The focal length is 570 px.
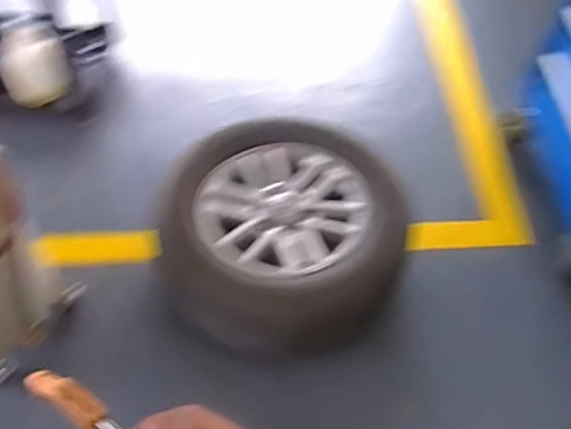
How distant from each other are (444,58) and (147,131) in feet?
4.10

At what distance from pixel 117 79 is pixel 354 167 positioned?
3.463 feet

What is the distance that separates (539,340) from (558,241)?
367 millimetres

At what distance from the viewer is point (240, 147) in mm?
1773

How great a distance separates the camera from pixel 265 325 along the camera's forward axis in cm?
155.3

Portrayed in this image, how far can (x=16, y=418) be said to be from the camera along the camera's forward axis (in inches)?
64.18

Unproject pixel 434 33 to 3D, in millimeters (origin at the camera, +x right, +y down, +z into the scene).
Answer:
(613, -723, 2550)

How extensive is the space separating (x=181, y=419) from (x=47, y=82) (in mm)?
1945

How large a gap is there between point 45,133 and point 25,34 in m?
0.33

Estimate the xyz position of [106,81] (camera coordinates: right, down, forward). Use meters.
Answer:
(-0.681, -0.479, 2.212)

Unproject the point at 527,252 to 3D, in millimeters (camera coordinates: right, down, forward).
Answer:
(779, 138, 1873)

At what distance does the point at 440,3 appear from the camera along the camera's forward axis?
8.538ft

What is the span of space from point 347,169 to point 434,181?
310 millimetres

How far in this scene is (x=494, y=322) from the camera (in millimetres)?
2042

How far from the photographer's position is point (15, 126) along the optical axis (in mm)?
2116

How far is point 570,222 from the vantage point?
1787mm

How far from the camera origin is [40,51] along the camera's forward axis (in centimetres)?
205.7

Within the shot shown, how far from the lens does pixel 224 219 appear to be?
1.64m
